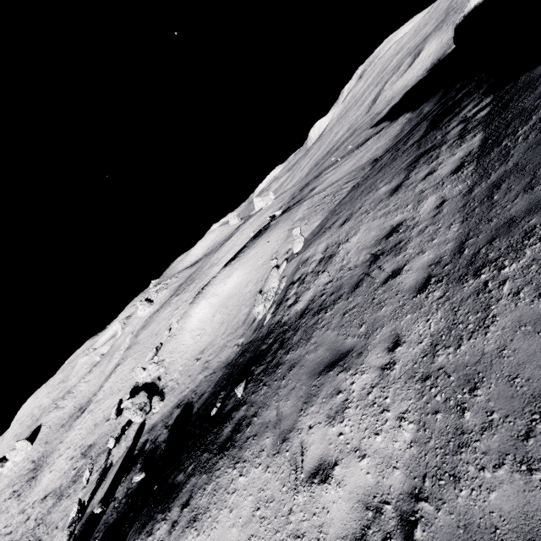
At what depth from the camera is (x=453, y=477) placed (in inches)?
112

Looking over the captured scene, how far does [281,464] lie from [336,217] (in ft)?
31.7

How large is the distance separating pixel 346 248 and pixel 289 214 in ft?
33.8

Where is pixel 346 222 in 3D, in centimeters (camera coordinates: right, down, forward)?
(290, -183, 1035)

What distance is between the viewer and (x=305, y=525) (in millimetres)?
3791

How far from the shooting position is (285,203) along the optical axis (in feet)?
97.1

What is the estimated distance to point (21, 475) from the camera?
40844 millimetres

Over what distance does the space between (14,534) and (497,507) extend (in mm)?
43225

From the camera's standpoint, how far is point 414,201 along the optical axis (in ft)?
24.9

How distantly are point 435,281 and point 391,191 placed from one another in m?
5.34

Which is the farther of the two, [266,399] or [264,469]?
[266,399]

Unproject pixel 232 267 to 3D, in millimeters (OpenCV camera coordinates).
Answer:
(-2927, -230, 21047)

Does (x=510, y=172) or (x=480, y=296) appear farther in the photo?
(x=510, y=172)

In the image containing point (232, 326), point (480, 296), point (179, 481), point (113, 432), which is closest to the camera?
point (480, 296)

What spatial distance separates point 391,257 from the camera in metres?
6.73

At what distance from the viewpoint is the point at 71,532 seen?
12430mm

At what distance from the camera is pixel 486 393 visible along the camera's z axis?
3.06m

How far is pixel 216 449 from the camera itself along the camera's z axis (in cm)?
673

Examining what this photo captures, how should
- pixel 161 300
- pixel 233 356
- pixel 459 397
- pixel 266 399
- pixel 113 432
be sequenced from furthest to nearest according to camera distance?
1. pixel 161 300
2. pixel 113 432
3. pixel 233 356
4. pixel 266 399
5. pixel 459 397

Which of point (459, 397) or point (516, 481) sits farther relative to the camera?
point (459, 397)

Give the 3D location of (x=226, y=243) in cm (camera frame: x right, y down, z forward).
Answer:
(-670, -402, 4081)

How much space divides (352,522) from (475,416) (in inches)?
79.5

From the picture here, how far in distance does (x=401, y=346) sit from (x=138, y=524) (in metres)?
8.57
